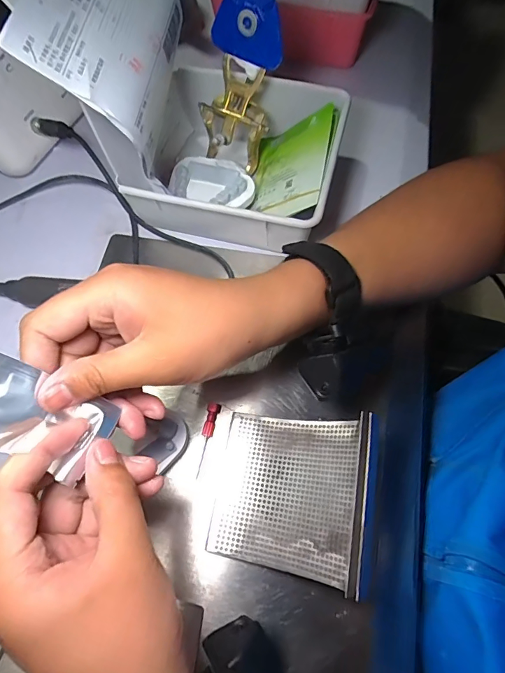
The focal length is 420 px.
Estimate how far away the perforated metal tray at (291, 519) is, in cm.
28.1
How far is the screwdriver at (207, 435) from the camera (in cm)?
32.1
